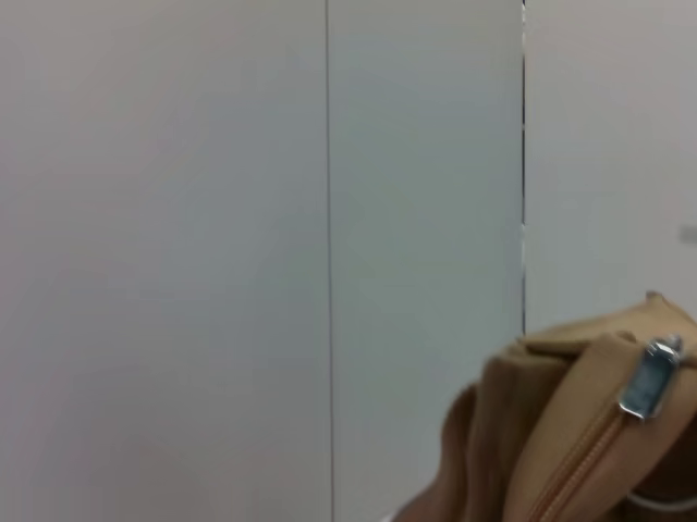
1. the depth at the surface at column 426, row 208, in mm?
709 mm.
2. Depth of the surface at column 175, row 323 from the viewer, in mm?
438 mm.
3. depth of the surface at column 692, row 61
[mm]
786 mm.
